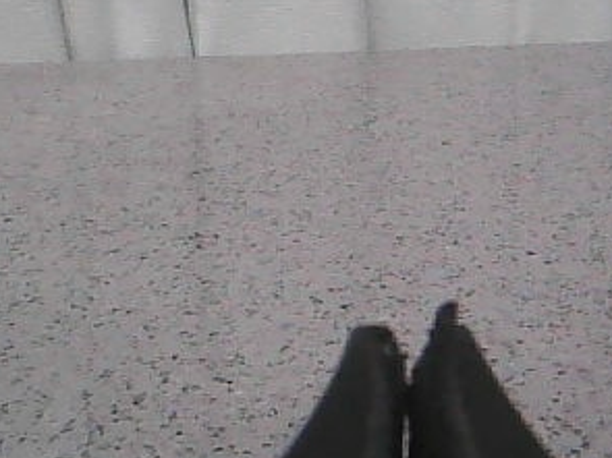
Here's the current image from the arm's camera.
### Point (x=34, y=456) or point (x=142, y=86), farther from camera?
Of the pair point (x=34, y=456) and point (x=142, y=86), the one farther out is point (x=142, y=86).

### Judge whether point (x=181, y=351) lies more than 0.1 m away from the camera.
Yes

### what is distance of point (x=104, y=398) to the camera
From the lens, point (x=104, y=398) is about 0.303 m away.

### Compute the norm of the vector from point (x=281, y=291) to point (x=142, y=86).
Going straight from point (x=281, y=291) to point (x=142, y=86) covers 0.250 m.

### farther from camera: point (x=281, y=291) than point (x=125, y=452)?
Yes

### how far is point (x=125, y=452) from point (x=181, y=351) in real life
The direct distance between point (x=181, y=351) and point (x=125, y=452) works out to 0.047 m.

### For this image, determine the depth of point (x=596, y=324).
The depth of point (x=596, y=324) is 0.320 m.

